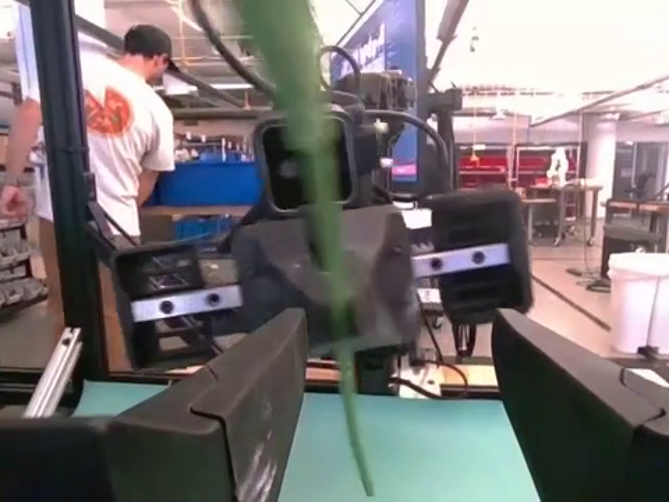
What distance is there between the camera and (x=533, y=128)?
4.349 metres

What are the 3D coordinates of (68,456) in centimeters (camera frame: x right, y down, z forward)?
(-2.1, 1.6, 3.6)

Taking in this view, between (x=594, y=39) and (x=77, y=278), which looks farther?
(x=594, y=39)

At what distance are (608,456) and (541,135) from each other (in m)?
4.881

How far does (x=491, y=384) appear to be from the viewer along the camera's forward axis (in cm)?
57.8

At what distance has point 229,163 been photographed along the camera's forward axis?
2.103 meters

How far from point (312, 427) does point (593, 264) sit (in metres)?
4.659

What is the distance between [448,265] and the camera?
0.652ft

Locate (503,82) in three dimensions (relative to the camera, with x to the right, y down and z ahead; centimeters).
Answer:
(166.9, -165.4, 435.4)

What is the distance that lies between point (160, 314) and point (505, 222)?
0.157 meters

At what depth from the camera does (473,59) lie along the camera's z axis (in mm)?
4324

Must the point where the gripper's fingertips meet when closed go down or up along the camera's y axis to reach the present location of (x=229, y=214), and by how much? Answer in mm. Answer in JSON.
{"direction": "up", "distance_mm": 192}

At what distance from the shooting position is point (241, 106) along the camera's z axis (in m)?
4.345

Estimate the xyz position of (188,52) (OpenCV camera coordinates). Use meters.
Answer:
(-1.396, -1.910, 4.415)

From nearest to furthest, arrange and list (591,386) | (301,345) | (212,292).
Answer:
(591,386) < (301,345) < (212,292)

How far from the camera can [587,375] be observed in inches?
2.74

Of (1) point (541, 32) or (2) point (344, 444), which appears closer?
(2) point (344, 444)

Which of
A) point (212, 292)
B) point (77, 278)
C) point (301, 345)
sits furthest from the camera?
point (77, 278)

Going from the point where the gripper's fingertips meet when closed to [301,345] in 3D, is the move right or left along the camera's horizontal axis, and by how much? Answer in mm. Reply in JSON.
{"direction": "left", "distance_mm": 23}

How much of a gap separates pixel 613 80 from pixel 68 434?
5.301 meters

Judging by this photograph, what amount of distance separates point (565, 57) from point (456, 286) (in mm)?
4969

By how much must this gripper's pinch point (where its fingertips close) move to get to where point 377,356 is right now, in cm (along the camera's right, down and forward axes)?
(3.4, 10.5, 42.3)

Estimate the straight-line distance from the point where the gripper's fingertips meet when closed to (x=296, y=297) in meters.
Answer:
0.075

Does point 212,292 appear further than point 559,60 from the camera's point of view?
No

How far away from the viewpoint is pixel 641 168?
4.190 meters

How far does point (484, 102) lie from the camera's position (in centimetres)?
434.7

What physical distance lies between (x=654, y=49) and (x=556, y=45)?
0.926m
